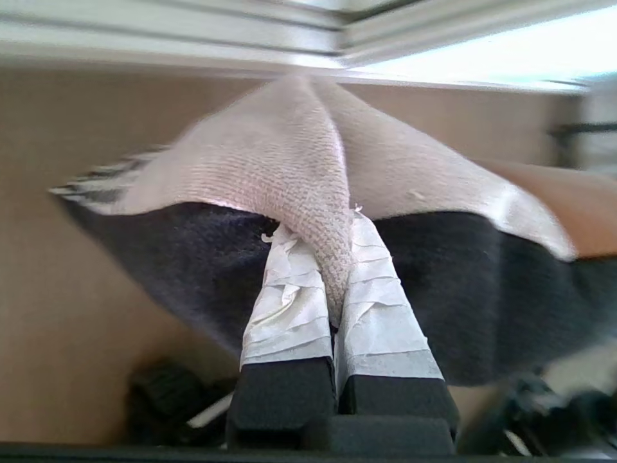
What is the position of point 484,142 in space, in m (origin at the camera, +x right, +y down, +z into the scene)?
(0.568, -0.289, 1.403)

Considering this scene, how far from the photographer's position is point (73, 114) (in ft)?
1.744

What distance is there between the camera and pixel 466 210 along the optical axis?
6.05 inches

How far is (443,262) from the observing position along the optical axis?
15.7 cm

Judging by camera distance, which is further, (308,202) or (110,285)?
(110,285)

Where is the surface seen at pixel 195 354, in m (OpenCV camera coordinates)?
(-0.187, 0.201, 0.676)

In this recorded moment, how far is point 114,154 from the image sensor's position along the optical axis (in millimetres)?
569

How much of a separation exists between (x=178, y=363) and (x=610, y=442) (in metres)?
0.574

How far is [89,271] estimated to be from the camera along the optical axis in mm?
553

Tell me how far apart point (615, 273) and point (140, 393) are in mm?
582

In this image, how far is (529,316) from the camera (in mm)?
184

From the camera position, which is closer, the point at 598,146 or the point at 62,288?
the point at 62,288

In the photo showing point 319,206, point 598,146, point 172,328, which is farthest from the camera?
point 598,146

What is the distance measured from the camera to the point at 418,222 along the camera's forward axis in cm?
15.3

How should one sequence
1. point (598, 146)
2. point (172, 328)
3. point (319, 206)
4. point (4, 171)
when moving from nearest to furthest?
point (319, 206), point (4, 171), point (172, 328), point (598, 146)

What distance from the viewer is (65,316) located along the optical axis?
53.2 centimetres

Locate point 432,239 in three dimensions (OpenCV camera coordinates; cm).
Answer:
(4.5, 0.3, 15.5)

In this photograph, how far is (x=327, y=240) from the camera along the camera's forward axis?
0.115m

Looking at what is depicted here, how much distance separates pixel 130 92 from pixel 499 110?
1.247m

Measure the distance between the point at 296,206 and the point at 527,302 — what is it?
0.391ft

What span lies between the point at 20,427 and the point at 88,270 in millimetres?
208

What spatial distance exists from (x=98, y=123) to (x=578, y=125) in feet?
7.095

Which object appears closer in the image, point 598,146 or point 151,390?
point 151,390
